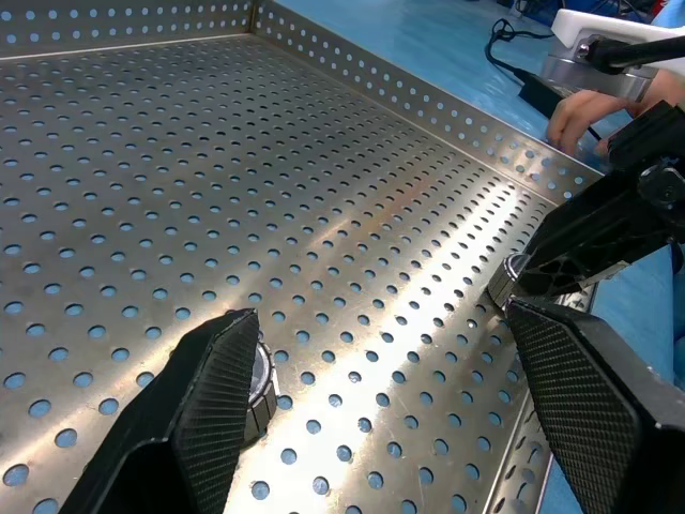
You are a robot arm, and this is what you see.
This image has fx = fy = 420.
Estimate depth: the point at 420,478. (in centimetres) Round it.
I'd estimate 16 cm.
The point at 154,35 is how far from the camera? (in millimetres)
The camera is 355 mm from the point at 154,35.
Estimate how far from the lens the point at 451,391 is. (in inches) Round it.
Roughly 7 in.
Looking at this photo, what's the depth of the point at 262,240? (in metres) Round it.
The camera is 0.22 m from the point at 262,240.
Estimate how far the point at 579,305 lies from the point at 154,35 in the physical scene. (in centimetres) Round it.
Estimated: 39 cm.
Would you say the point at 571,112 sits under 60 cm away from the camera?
Yep.
